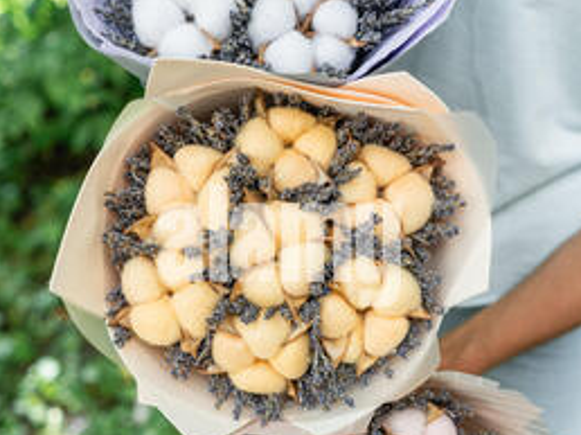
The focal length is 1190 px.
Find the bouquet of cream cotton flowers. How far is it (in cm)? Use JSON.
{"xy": [273, 242], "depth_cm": 88.5}
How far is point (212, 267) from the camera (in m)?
0.892
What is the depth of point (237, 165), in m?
0.897
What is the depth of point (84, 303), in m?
0.957
